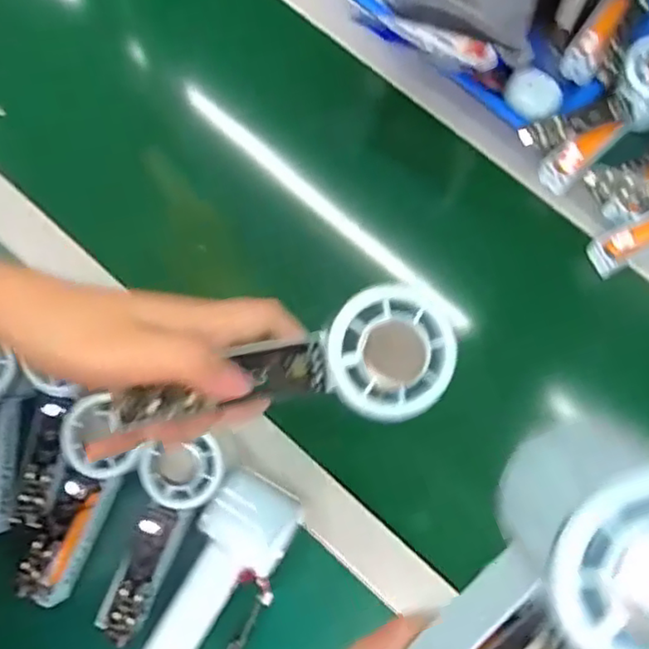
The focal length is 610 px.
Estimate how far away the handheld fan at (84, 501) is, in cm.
43.1
